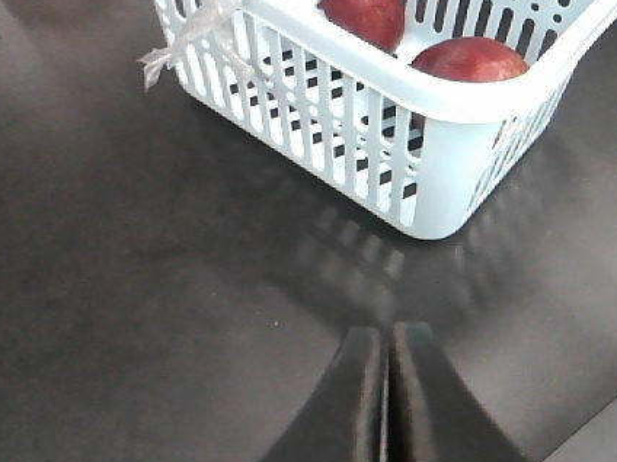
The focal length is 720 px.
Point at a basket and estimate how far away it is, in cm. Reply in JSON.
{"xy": [396, 144], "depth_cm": 35.2}
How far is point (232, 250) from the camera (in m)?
0.43
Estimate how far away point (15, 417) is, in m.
0.36
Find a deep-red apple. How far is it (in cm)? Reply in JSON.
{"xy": [467, 58], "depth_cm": 43.1}
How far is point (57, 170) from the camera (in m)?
0.45
